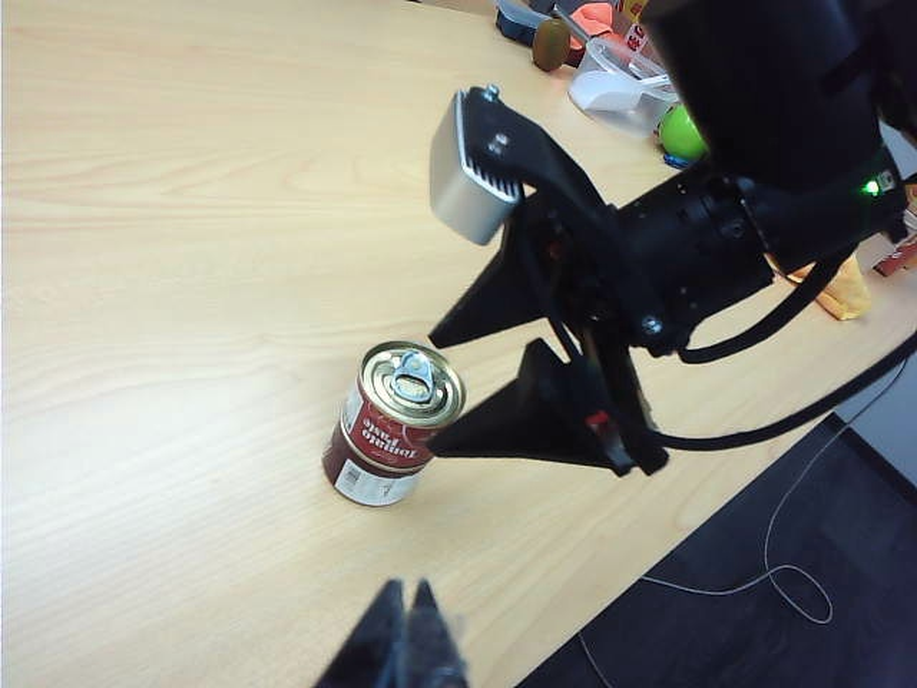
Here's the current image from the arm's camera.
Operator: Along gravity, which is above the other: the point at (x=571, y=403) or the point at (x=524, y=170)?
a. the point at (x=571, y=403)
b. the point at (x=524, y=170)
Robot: b. the point at (x=524, y=170)
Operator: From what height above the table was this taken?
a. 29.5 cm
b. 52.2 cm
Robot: a. 29.5 cm
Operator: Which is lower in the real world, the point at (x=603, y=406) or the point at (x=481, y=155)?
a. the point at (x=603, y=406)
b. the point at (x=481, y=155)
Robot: a. the point at (x=603, y=406)
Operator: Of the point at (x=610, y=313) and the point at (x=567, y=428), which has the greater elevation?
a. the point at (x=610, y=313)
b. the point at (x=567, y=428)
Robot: a. the point at (x=610, y=313)
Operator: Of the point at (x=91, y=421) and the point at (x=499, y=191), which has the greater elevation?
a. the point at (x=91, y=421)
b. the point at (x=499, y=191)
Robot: b. the point at (x=499, y=191)
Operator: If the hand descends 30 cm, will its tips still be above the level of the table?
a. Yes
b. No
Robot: b. No
